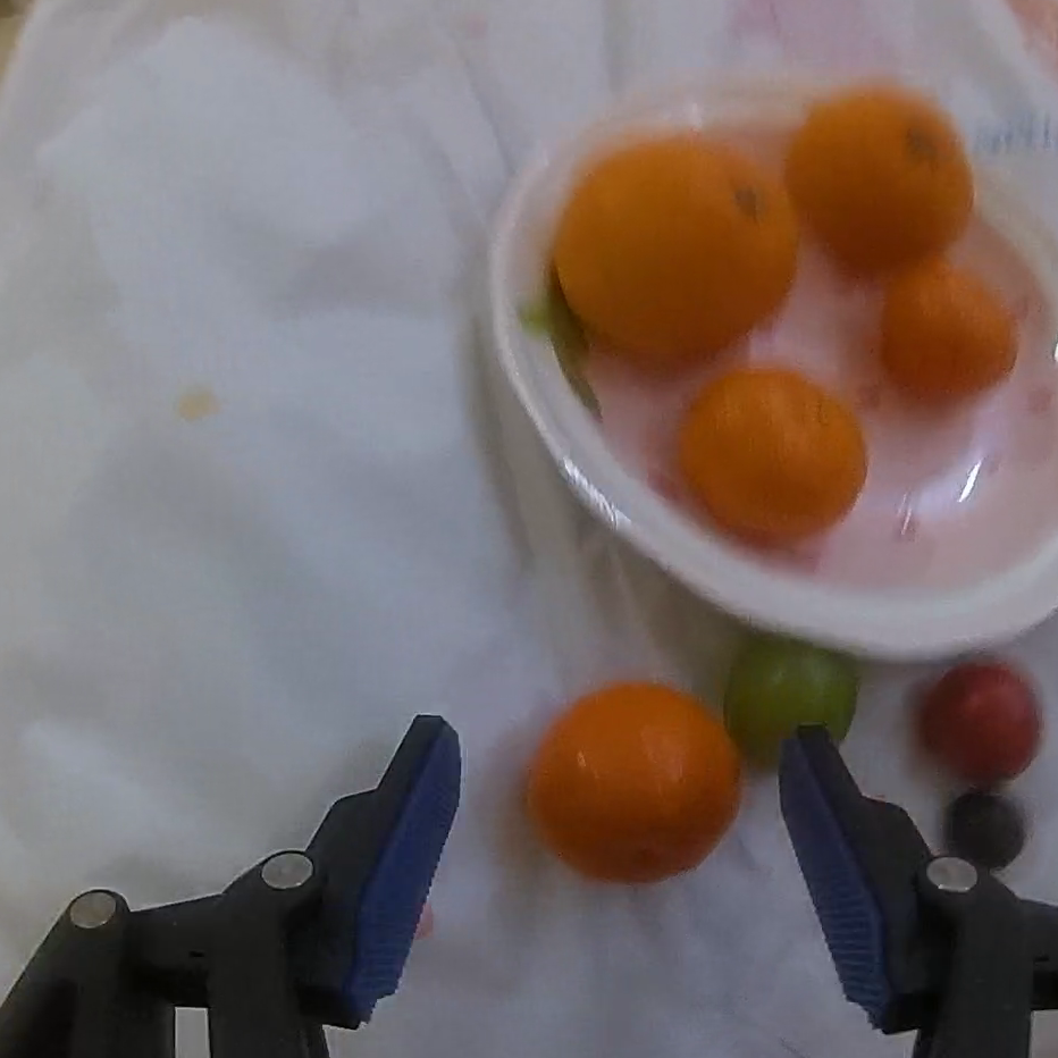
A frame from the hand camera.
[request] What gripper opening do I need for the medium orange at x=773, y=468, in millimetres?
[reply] 44 mm
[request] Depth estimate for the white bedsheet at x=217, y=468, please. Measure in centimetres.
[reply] 14 cm
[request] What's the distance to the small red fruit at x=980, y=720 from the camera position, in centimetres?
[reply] 15 cm
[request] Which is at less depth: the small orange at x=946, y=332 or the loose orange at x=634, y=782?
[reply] the loose orange
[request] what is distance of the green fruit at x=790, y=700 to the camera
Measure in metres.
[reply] 0.14 m
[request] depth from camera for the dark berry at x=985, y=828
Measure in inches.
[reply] 6 in
